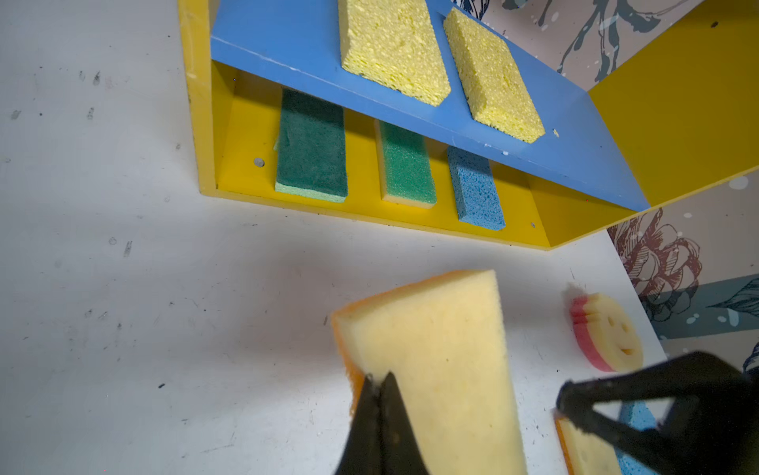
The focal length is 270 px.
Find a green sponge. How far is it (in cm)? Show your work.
Position in the image: (312, 175)
Endpoints: (278, 143), (345, 147)
Size in the image = sqrt((345 - 278)^2 + (147 - 143)^2) = 67 px
Actual size: about 6.9 cm
Distance = focal length * actual size / size in the image = 270 * 6.9 / 67 = 27.8 cm
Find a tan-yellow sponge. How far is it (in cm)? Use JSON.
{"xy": [388, 43], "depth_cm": 17.1}
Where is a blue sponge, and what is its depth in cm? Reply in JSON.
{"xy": [478, 203], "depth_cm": 37.5}
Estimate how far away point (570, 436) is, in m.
0.304
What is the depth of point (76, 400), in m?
0.159
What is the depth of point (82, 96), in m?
0.223
